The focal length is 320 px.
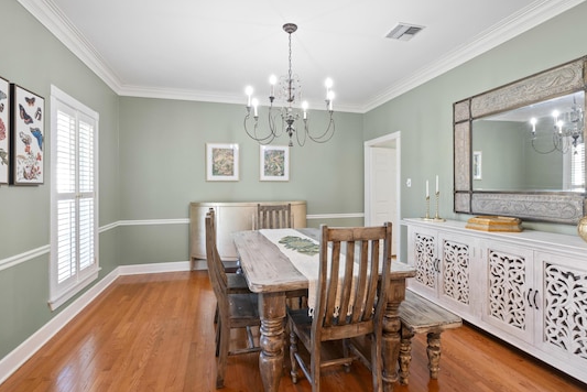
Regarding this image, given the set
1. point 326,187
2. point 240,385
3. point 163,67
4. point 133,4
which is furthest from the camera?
point 326,187

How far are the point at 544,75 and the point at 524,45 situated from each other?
1.17ft

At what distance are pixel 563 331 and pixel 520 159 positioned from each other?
143 cm

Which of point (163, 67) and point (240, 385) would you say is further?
point (163, 67)

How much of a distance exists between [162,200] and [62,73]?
7.29 feet

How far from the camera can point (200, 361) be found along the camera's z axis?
2.41 m

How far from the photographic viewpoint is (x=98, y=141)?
394 centimetres

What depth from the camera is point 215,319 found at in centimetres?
289

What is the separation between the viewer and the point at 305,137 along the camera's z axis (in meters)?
5.38

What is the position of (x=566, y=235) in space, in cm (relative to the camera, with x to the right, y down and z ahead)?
(206, 29, 236)

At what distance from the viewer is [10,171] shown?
2.28m

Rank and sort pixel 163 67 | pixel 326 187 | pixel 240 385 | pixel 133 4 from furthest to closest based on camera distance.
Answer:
pixel 326 187 → pixel 163 67 → pixel 133 4 → pixel 240 385

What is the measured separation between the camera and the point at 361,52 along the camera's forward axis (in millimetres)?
3403

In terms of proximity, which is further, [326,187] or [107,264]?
[326,187]

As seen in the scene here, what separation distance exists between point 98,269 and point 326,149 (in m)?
3.66

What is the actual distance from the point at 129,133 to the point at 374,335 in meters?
4.37

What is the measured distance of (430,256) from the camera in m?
3.31

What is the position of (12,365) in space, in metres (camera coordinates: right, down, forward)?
(-1.90, 1.14, 2.30)

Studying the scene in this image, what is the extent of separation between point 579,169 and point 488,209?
0.87 meters

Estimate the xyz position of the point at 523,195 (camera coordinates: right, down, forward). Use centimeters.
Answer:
(198, -1, 270)

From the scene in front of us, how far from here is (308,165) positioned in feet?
17.8

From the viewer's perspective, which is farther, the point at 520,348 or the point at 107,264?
the point at 107,264

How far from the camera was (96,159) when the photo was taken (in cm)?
385
